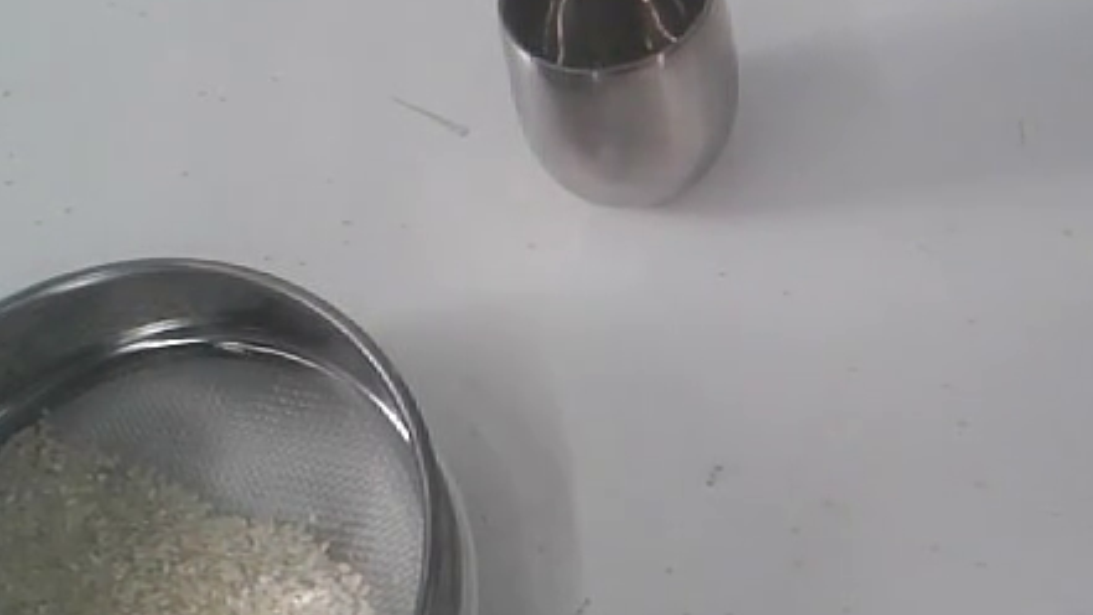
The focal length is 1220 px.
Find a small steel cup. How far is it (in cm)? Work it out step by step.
Pixel: (610, 1)
Endpoints: (512, 77), (729, 38)
Size in the image = sqrt((729 - 512)^2 + (77 - 38)^2) = 220 px
True size ≈ 6.9 cm
Depth = focal length * true size / size in the image = 1220 * 6.9 / 220 = 38.3 cm
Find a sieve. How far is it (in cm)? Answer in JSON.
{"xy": [219, 380], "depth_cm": 42.1}
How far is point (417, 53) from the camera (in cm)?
48.0
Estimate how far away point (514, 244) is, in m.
0.431
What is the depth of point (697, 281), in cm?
41.2
